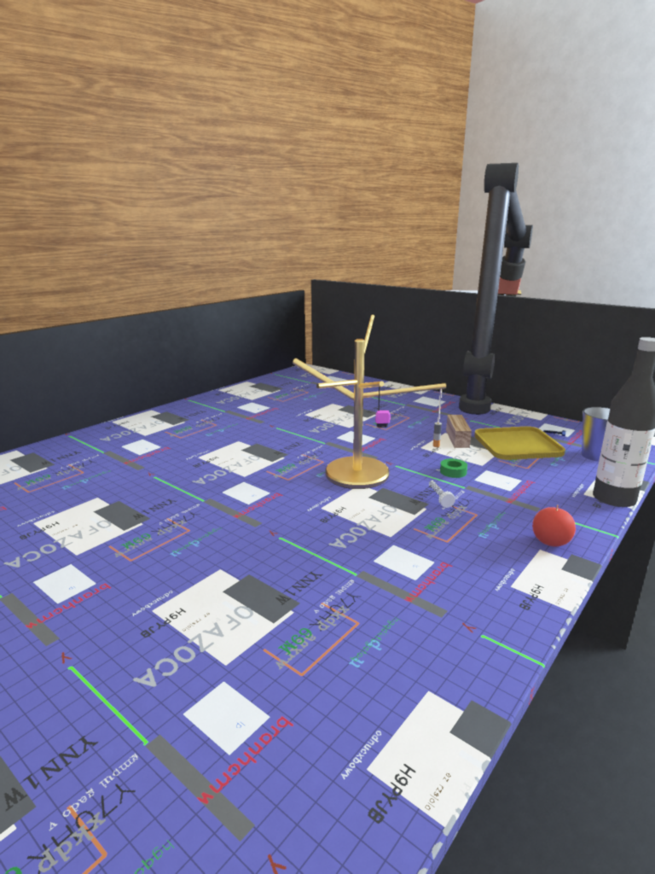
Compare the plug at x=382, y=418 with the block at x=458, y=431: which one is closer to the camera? plug
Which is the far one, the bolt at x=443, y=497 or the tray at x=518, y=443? tray
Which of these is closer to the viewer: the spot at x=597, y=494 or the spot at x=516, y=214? spot at x=597, y=494
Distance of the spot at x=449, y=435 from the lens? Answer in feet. 4.2
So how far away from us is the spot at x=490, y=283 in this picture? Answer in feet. 4.4
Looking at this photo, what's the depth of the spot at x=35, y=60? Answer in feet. 7.8
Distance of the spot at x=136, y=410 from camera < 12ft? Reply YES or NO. YES
